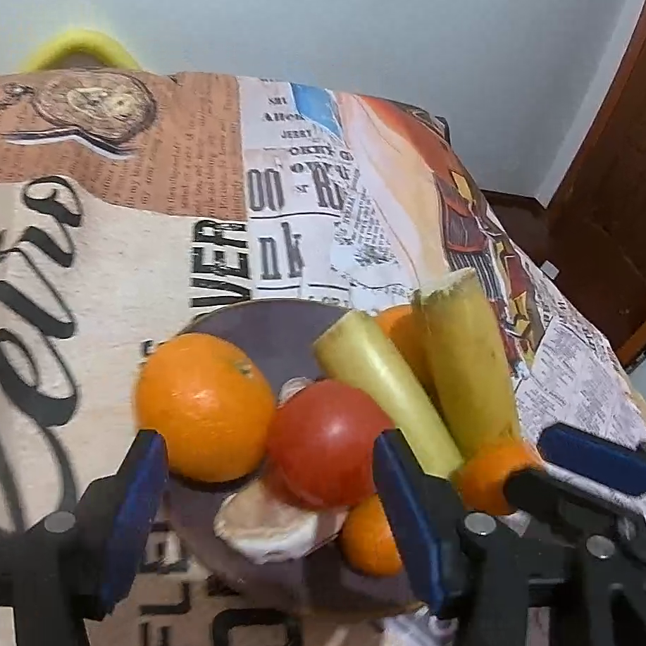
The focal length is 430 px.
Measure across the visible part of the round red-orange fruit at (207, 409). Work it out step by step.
Actual span ≈ 6.4 cm
Opposite edges: (158, 346), (254, 469)
Span in pixels = √((254 - 158)² + (469 - 346)²) = 156 px
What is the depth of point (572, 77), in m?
1.349
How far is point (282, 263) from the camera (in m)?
0.314
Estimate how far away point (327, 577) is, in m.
0.157
